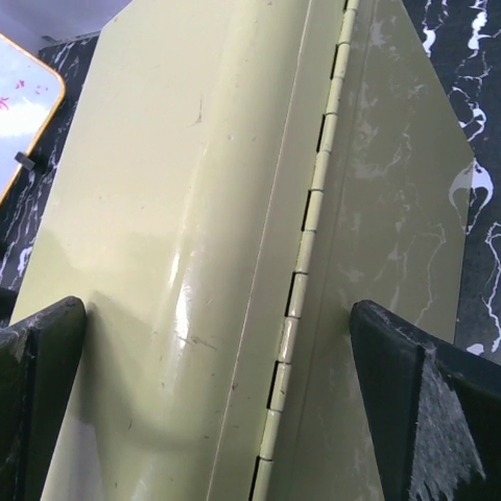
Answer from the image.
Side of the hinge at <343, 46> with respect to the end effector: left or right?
Right

